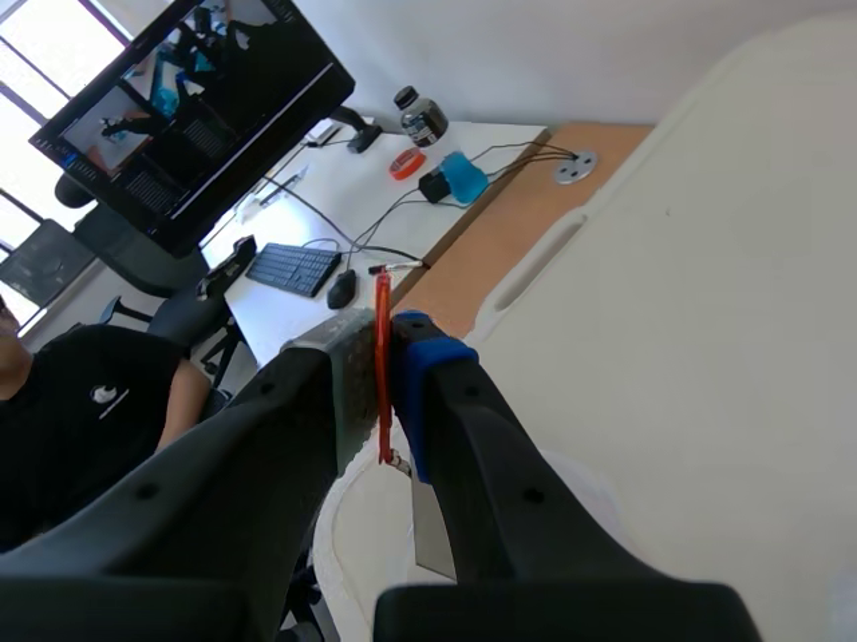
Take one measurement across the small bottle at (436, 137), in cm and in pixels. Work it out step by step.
Physical span ≈ 22.3 cm
Opposite edges: (401, 91), (479, 195)
Apparent span = √((479 − 401)² + (195 − 91)²) = 130 px
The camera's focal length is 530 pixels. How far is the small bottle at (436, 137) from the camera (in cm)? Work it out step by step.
Depth = focal length × physical span / apparent span = 530 × 22.3 / 130 = 90.9 cm
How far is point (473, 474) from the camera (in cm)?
7.4
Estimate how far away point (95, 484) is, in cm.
111.2
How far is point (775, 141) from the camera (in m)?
0.354
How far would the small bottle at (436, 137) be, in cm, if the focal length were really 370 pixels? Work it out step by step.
Depth = focal length × physical span / apparent span = 370 × 22.3 / 130 = 63.5 cm
